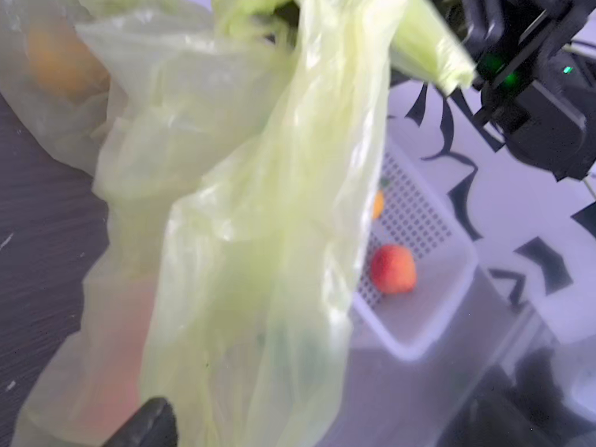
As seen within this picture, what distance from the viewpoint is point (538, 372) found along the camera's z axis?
44.2 centimetres

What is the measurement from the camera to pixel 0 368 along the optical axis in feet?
1.05

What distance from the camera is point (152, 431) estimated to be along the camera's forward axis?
0.09 meters

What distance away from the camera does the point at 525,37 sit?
21.6 cm

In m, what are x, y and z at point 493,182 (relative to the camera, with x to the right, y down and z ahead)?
(0.395, -0.080, 0.759)

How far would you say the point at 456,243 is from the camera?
0.56 metres

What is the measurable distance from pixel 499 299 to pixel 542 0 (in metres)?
0.62

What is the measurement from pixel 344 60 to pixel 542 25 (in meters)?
0.18

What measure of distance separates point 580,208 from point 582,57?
53.0cm

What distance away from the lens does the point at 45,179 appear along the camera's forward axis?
16.05 inches

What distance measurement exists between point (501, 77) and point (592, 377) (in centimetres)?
32.8

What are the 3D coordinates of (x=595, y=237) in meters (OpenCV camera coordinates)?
(0.523, 0.022, 0.656)

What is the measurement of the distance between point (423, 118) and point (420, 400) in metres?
0.56

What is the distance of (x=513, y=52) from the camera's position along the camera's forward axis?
22.2 centimetres

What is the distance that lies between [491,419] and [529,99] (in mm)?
192

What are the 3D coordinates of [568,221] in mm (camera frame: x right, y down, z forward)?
(493, -5, 679)

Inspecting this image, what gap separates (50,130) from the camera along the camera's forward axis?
39.9 cm

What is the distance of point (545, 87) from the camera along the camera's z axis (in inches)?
8.29
